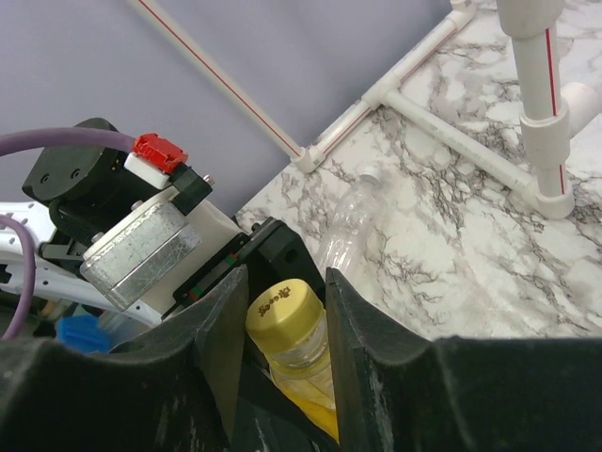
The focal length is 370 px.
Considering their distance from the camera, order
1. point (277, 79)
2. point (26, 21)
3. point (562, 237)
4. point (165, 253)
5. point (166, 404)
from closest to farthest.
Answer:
1. point (166, 404)
2. point (165, 253)
3. point (562, 237)
4. point (26, 21)
5. point (277, 79)

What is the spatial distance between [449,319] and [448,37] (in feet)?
1.627

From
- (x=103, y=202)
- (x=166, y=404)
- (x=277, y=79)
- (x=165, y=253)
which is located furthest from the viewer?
(x=277, y=79)

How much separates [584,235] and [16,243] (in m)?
0.551

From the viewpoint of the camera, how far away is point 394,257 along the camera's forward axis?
51.5 centimetres

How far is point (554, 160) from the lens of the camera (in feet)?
1.061

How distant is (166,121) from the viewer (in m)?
0.642

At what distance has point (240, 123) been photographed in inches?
27.60

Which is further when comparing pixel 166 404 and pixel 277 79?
pixel 277 79

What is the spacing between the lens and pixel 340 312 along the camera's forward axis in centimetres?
9.7

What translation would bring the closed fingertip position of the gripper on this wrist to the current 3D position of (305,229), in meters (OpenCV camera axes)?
(0.008, -0.018, 0.493)

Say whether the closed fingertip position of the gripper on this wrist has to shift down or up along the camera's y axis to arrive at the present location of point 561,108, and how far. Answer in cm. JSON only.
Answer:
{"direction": "up", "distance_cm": 11.3}

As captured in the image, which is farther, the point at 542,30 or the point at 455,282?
the point at 455,282

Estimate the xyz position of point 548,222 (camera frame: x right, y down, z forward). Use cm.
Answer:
(28.1, -0.7, 41.8)

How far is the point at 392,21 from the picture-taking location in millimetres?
696

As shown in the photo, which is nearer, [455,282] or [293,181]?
[455,282]

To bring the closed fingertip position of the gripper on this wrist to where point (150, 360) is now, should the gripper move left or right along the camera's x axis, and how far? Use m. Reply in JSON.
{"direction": "left", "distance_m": 0.019}

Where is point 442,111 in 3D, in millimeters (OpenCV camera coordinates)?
(221, -187, 585)

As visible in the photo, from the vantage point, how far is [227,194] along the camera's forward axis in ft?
2.579

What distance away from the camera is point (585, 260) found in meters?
0.381

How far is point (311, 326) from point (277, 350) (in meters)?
0.015

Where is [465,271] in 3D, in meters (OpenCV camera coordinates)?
(0.197, 0.052, 0.449)

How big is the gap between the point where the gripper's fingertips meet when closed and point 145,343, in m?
0.077

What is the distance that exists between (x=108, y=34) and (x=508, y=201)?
60.0cm

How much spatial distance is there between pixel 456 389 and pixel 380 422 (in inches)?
1.15

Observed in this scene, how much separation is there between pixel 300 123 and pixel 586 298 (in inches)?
22.04

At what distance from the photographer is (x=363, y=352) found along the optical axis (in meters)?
0.067
